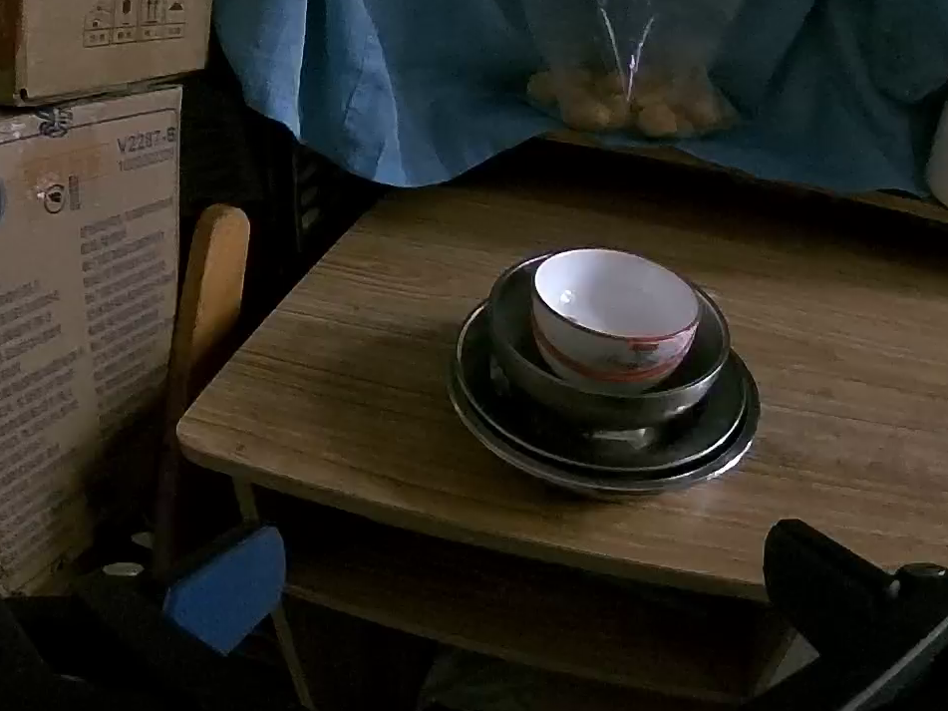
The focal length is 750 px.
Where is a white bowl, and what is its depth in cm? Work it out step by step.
Pixel: (612, 319)
Opposite edges: (532, 320), (697, 320)
Span in pixels = 697 - 532 = 165 px
True span ≈ 8.1 cm
Depth = focal length × true span / span in pixels = 750 × 8.1 / 165 = 36.8 cm
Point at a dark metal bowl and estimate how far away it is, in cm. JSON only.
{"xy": [517, 355], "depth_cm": 34.8}
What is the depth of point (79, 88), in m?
0.328
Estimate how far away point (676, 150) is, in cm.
56.7
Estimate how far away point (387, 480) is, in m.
0.355
